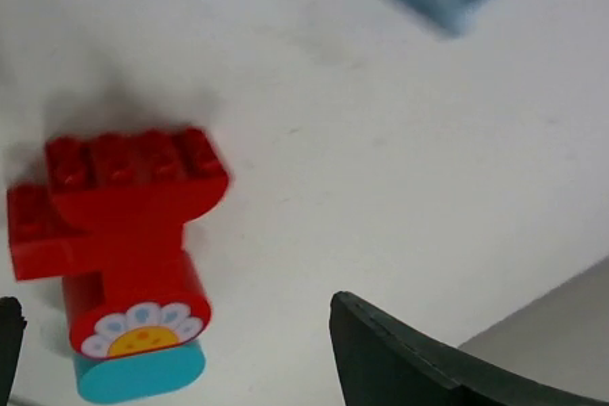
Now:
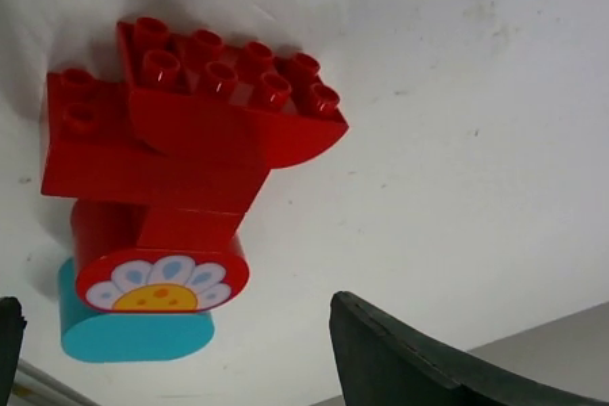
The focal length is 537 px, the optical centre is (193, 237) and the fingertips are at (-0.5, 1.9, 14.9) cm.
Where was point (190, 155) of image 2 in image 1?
[115, 227]
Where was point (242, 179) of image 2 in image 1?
[166, 234]
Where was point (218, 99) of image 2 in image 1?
[118, 184]
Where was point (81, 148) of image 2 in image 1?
[31, 243]
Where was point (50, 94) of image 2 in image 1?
[8, 208]
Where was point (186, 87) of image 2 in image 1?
[93, 181]
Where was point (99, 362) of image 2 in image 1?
[113, 402]
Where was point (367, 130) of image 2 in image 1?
[280, 165]
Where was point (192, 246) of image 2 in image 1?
[151, 293]
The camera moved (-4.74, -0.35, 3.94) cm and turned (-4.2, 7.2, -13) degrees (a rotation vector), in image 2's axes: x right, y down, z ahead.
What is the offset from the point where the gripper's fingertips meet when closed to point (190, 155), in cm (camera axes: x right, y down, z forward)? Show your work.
Same point in image 1: (115, 227)
Lens distortion: small
Corrected for the turn = (115, 227) rotated by (4.2, -7.2, 13) degrees = (53, 161)
Disparity in x = 53 - 190 = -137 px
Pixels from centre = 53 - 193 = -140 px
Depth = (focal length × move right - pixels from centre × move ahead) / disparity = (537 × (-4.74) - (-140) × 3.94) / (-137) = (-2545.38 - (-551.6)) / (-137) = -1993.78 / (-137) = 14.6 cm
Right of the camera = (x - centre x) × depth / focal length = (190 - 193) × 14.6 / 537 = -0.1 cm
Down from the camera = (y - centre y) × depth / focal length = (155 - 237) × 14.6 / 537 = -2.2 cm
From the fingertips = (right, down, depth) - fingertips = (-0.1, -2.2, 14.6) - (-0.5, 1.9, 14.9) = (0.4, -4.1, -0.3) cm
Between the fingers? no
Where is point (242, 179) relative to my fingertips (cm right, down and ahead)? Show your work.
Same point in image 1: (166, 234)
Lens distortion: small
Corrected for the turn = (166, 234) rotated by (4.2, -7.2, 13) degrees = (104, 181)
Disparity in x = 104 - 242 = -138 px
Pixels from centre = 104 - 193 = -89 px
Depth = (focal length × move right - pixels from centre × move ahead) / disparity = (537 × (-4.74) - (-89) × 3.94) / (-138) = (-2545.38 - (-350.66)) / (-138) = -2194.72 / (-138) = 15.9 cm
Right of the camera = (x - centre x) × depth / focal length = (242 - 193) × 15.9 / 537 = 1.5 cm
Down from the camera = (y - centre y) × depth / focal length = (179 - 237) × 15.9 / 537 = -1.7 cm
From the fingertips = (right, down, depth) - fingertips = (1.5, -1.7, 15.9) - (-0.5, 1.9, 14.9) = (2.0, -3.6, 1.0) cm
Between the fingers? no
